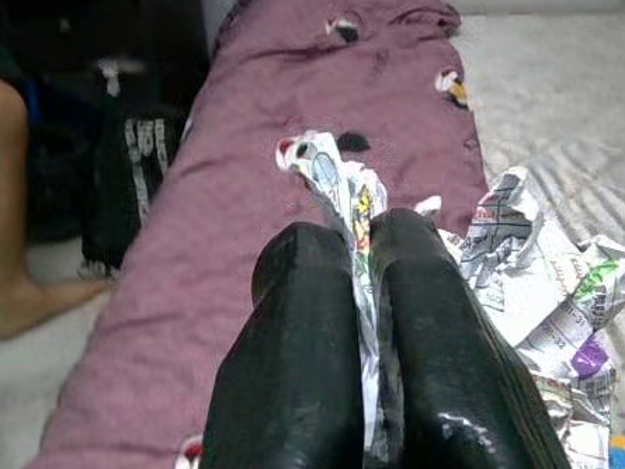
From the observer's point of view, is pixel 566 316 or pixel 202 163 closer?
pixel 566 316

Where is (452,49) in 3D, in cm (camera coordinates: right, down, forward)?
(26.4, -34.9, 107.0)

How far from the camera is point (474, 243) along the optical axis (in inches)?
4.73

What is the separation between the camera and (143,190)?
3.835 feet

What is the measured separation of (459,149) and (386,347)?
76.7 cm

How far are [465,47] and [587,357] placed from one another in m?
1.142

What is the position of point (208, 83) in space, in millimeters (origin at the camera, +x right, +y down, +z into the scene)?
(-187, -270, 1013)

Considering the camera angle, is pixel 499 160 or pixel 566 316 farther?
pixel 499 160

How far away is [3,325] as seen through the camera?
1058 mm

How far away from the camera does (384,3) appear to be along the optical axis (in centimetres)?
114.7

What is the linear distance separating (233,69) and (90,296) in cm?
54.3

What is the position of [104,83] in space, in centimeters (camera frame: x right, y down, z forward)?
(-41.2, -29.8, 111.5)

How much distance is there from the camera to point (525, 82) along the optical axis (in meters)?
1.000

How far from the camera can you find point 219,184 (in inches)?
29.83

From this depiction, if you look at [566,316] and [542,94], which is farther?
[542,94]

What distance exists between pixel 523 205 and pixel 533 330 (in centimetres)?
2.7

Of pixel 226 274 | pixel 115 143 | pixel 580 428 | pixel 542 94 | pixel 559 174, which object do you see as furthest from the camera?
pixel 115 143

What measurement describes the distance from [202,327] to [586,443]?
0.466 m

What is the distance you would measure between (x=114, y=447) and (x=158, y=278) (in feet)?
0.664

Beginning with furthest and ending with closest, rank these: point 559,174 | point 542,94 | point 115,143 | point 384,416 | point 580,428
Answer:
point 115,143
point 542,94
point 559,174
point 580,428
point 384,416

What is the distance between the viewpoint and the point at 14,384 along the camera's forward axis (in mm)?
1012

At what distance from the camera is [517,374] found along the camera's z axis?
6.5 cm

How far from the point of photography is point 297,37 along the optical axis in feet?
3.477
